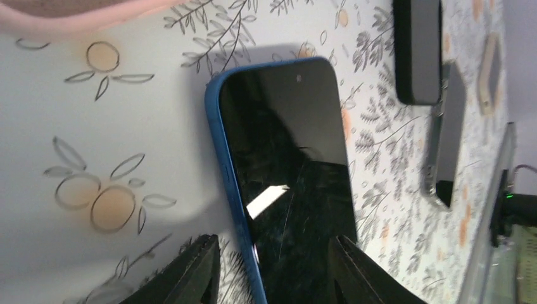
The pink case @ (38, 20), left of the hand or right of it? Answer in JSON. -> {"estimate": "left"}
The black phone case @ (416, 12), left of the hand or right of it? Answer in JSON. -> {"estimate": "right"}
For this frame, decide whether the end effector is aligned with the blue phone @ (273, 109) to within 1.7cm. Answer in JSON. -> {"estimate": false}
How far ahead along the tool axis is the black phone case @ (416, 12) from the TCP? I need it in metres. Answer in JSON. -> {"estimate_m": 0.165}
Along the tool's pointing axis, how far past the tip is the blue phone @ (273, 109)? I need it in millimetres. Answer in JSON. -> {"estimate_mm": 30}
